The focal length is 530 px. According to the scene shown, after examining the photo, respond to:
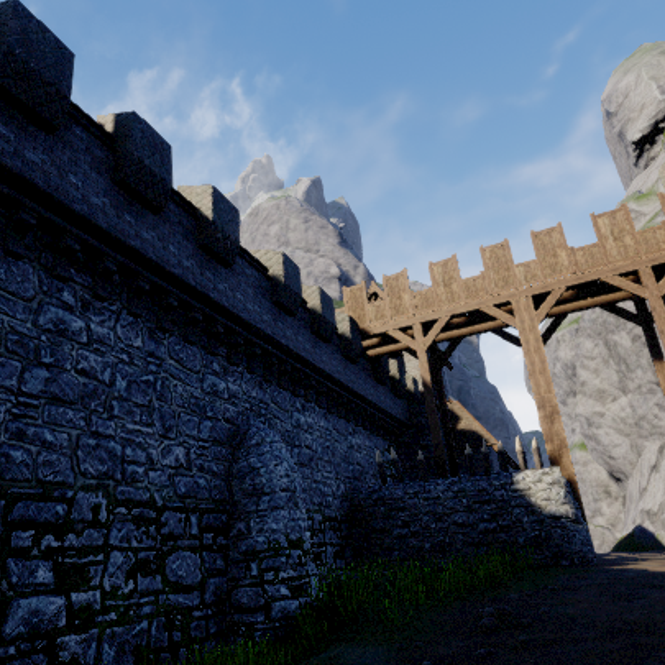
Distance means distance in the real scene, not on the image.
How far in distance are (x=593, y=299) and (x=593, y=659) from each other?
17.5 metres

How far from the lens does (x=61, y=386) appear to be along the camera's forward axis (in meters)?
8.97

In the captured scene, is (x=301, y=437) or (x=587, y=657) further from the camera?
(x=301, y=437)

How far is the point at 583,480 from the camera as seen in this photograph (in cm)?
6241

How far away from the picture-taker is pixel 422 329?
22807 mm

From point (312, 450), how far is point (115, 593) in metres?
10.1

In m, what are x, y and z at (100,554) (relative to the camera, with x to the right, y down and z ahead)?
(-4.22, 4.04, 8.85)

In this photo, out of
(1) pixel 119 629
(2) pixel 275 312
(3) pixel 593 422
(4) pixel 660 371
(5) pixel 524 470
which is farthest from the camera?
(3) pixel 593 422

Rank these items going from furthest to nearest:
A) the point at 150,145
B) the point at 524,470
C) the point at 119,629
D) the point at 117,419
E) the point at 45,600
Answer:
the point at 524,470
the point at 150,145
the point at 117,419
the point at 119,629
the point at 45,600

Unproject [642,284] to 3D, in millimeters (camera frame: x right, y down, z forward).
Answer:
(10668, -1575, 20247)

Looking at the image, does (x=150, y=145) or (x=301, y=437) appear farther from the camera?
(x=301, y=437)

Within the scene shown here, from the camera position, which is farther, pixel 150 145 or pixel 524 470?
pixel 524 470

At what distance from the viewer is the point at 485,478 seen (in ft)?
63.1

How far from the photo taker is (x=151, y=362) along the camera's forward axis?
37.7 feet

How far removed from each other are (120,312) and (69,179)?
2828 millimetres

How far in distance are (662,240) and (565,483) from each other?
919 cm

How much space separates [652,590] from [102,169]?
14.7 m

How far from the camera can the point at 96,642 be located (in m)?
8.28

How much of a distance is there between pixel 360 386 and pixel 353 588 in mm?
11189

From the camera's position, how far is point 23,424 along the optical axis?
8048 millimetres

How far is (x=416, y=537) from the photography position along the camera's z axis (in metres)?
19.1

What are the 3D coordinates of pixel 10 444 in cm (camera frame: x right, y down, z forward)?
(-518, 180, 773)

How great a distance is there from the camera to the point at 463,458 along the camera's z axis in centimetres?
3041
